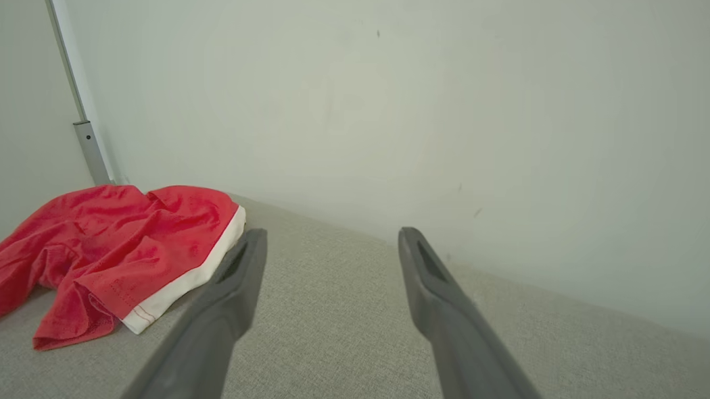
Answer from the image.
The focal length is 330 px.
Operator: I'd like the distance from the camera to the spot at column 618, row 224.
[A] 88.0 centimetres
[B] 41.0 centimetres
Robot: [B] 41.0 centimetres
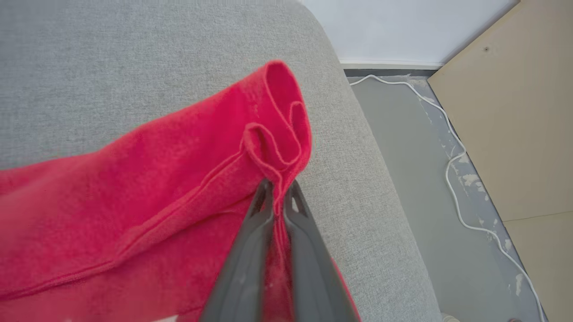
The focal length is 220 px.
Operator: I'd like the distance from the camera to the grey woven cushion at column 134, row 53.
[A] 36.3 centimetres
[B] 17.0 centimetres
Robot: [B] 17.0 centimetres
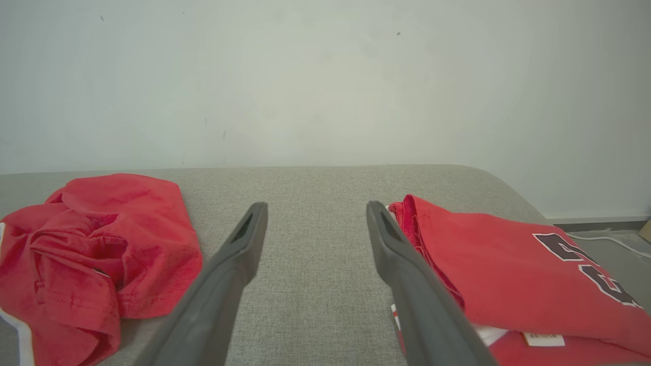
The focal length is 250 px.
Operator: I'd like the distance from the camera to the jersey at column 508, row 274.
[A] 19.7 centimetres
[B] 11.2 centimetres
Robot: [A] 19.7 centimetres
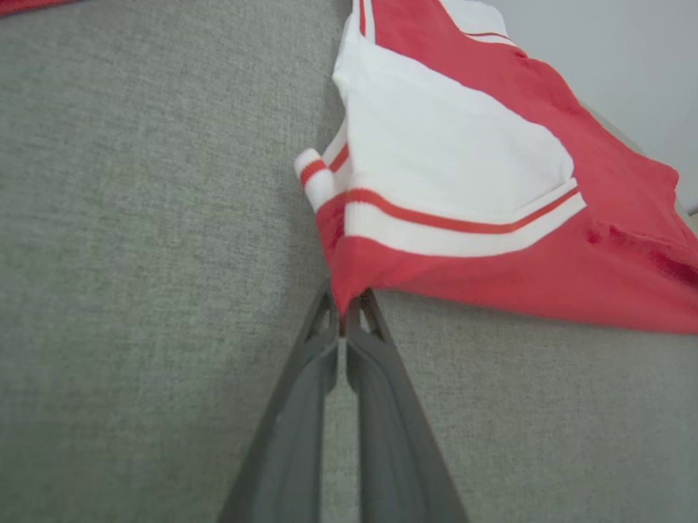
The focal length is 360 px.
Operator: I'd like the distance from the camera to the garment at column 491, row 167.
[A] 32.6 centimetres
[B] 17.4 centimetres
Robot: [B] 17.4 centimetres
